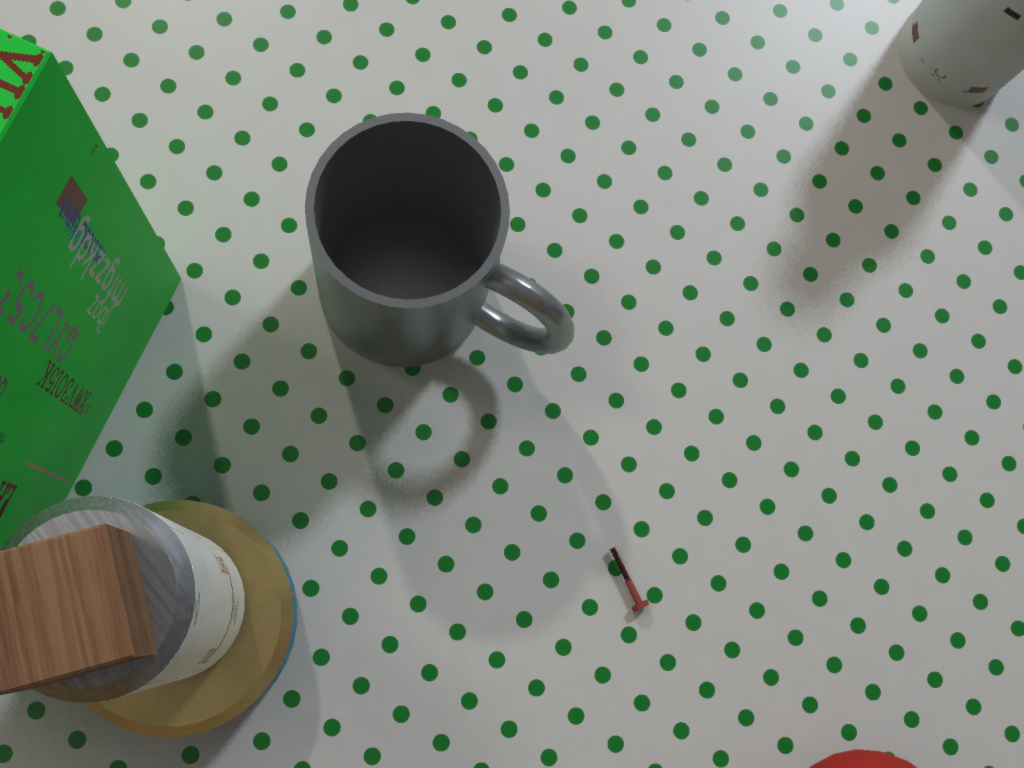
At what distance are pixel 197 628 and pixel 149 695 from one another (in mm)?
121

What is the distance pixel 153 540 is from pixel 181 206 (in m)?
0.226

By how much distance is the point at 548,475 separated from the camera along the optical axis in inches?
20.14

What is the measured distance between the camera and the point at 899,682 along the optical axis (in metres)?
0.511

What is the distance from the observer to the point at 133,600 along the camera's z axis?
306 mm

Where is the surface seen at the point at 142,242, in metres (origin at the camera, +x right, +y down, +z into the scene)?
(-0.130, -0.050, 0.440)

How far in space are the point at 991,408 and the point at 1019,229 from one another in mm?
83

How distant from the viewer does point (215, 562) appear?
1.281 feet

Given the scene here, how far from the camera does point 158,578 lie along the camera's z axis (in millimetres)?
325

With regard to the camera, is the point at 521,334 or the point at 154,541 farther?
the point at 521,334

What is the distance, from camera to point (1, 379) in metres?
0.370

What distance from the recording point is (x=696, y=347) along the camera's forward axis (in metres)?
0.528

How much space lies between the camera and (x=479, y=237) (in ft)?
1.618

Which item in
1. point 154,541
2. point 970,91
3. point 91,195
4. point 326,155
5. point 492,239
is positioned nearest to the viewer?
point 154,541

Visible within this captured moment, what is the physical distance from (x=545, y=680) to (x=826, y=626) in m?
0.118

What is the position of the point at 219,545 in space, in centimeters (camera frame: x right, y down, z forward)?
(-10.7, 5.9, 45.9)

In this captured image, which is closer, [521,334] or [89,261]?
[89,261]
